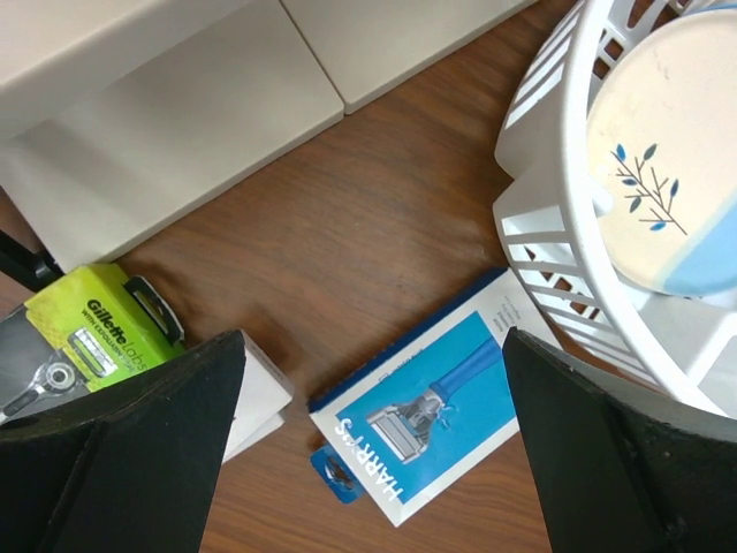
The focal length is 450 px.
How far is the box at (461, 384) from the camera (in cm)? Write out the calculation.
True size ≈ 21.1 cm
Edges: (328, 483), (546, 323)
Size in the image = √((546 − 328)² + (483 − 323)²) = 270 px
Depth = focal length × true size / size in the image = 450 × 21.1 / 270 = 35.2 cm
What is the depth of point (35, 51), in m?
0.118
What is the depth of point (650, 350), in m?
0.224
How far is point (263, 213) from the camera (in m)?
0.352
